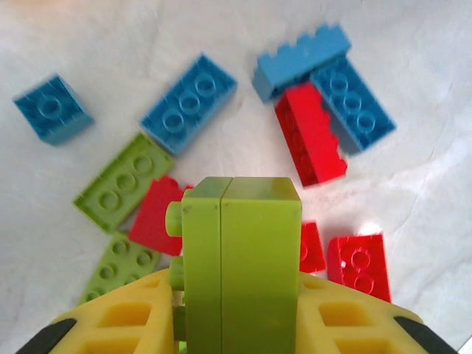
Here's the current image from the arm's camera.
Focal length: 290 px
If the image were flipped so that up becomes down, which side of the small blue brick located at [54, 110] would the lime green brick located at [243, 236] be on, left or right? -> right
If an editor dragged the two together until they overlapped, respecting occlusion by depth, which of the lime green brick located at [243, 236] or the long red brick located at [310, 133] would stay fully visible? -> the lime green brick
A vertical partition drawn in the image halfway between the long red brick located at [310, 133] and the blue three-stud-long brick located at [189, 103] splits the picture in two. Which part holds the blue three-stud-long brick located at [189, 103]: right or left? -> left
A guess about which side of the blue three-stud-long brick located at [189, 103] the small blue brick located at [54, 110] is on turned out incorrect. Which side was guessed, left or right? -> right
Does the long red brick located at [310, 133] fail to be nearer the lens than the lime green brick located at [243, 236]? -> yes
